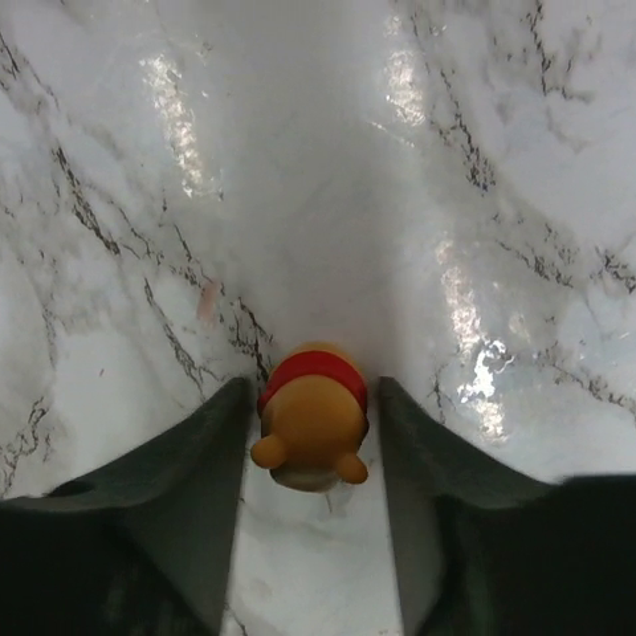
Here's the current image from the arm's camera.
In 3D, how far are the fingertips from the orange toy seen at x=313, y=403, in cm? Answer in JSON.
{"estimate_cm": 3.7}

